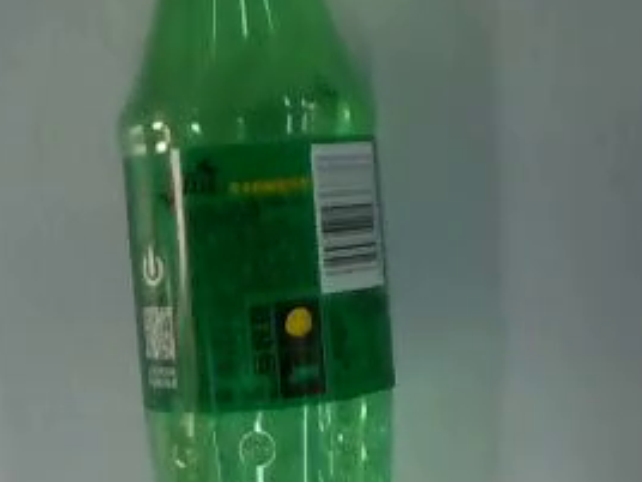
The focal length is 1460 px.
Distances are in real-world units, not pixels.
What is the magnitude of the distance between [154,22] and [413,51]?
0.068m

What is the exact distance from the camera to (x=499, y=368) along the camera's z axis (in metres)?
0.376

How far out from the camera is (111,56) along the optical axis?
386 millimetres

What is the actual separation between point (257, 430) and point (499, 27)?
122mm

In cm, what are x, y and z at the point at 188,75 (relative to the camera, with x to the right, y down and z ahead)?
(-3.0, -3.7, 32.9)

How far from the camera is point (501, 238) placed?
0.375 metres

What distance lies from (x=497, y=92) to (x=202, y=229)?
0.094 metres

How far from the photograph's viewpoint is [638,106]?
37.1 centimetres

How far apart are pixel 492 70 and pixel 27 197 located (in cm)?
12.5

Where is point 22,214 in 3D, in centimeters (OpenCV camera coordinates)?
(-8.0, -0.7, 38.9)

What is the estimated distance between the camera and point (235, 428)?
0.323 m

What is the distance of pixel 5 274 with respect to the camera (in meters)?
0.390

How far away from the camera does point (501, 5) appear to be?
374 millimetres

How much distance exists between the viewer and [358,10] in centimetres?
37.8

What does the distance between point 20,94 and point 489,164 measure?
0.409 feet

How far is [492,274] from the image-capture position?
375 millimetres

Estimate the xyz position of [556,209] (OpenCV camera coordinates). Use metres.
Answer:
(0.058, -0.007, 0.374)

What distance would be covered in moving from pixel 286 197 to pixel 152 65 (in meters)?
0.047
